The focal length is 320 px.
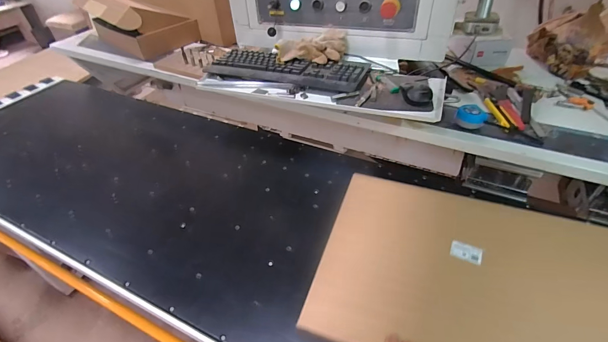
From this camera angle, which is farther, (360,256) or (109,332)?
(109,332)

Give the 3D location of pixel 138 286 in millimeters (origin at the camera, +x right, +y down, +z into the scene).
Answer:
(-340, 238, 654)

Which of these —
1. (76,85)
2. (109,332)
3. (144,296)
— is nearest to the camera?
(144,296)

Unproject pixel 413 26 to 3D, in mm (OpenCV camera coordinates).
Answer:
(270, -356, 784)

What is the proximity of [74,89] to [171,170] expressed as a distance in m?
0.670

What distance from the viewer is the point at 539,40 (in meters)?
1.010

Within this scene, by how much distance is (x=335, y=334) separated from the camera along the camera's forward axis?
0.557 meters

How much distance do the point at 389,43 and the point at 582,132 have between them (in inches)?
20.29

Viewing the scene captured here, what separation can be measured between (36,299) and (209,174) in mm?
1260

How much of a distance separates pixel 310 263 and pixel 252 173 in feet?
1.053

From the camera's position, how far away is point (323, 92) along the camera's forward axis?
2.544ft

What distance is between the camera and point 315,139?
1.290m

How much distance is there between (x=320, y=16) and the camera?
0.846 m

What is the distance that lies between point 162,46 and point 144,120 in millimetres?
280

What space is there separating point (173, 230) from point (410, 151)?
79.8cm

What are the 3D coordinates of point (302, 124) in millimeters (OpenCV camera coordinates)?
(-8, -189, 1290)

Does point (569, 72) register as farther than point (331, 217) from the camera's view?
Yes

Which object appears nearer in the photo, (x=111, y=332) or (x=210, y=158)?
(x=210, y=158)

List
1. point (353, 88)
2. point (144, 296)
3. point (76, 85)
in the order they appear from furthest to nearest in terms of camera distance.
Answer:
point (76, 85) → point (353, 88) → point (144, 296)

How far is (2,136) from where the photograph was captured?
1001 millimetres

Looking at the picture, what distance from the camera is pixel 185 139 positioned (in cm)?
101.4

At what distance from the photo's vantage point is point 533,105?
867 millimetres

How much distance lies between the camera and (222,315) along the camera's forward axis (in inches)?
23.69
